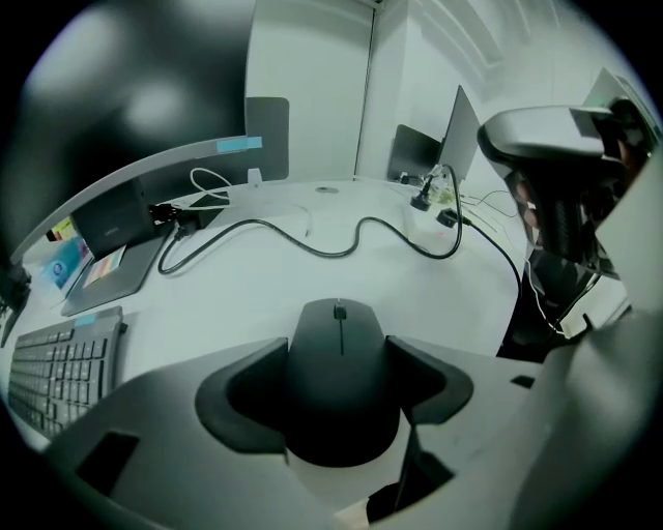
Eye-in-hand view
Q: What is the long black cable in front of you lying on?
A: The white desk
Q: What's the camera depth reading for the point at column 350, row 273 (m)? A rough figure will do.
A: Approx. 0.17 m
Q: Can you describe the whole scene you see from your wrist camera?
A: I'm looking at a white desk in an office, with a dark computer mouse between my gripper's fingers. A keyboard and a large monitor are on the left, and a black cable winds across the desk behind the mouse. Part of another device and more cables are on the right.
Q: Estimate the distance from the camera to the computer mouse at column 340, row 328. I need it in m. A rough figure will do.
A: Approx. 0.11 m
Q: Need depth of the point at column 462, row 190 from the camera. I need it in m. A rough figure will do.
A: Approx. 1.02 m
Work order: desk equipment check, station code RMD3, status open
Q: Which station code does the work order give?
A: RMD3
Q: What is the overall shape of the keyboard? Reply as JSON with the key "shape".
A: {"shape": "rectangular"}
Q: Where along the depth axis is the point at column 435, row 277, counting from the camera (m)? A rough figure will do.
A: Approx. 0.18 m
